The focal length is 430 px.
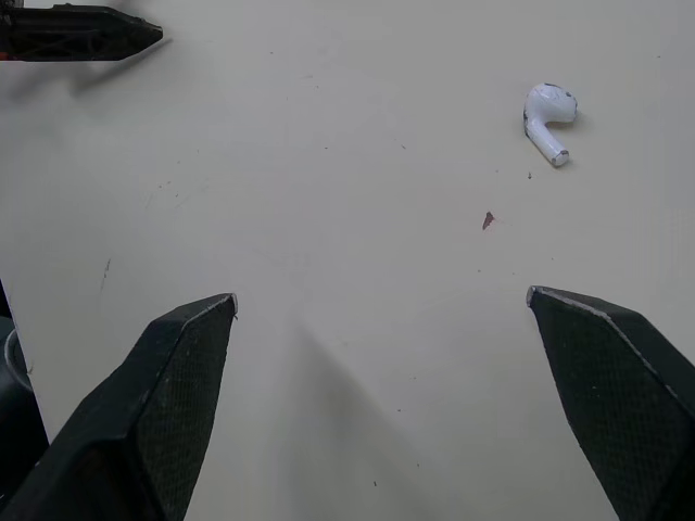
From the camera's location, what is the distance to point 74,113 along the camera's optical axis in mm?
247

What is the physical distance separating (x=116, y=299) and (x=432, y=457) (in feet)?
0.43

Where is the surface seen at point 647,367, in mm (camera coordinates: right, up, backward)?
(45, -16, -62)

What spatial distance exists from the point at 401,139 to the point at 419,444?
11.6 centimetres

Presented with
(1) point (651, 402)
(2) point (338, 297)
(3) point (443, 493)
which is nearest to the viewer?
(1) point (651, 402)

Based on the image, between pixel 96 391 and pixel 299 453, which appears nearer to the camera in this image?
pixel 96 391

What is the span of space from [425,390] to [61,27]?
0.28 meters

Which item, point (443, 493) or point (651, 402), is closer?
point (651, 402)

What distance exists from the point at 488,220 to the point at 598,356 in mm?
79

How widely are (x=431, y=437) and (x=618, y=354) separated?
0.190ft

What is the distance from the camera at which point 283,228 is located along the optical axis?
0.16 metres

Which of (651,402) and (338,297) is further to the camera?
(338,297)

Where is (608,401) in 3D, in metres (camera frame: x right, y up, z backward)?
(0.044, -0.023, -0.071)

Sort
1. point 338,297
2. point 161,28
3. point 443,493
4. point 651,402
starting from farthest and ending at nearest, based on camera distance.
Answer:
point 161,28, point 338,297, point 443,493, point 651,402

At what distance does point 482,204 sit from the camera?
5.93 inches

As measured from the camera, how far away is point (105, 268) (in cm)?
17.4

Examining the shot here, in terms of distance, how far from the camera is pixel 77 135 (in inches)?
9.24

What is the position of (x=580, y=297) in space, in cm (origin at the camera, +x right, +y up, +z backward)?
(4.9, -0.7, -8.8)

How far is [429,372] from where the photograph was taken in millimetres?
121

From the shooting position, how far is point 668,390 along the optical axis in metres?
0.06

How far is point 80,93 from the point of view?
0.25 meters

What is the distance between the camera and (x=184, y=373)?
2.76 inches
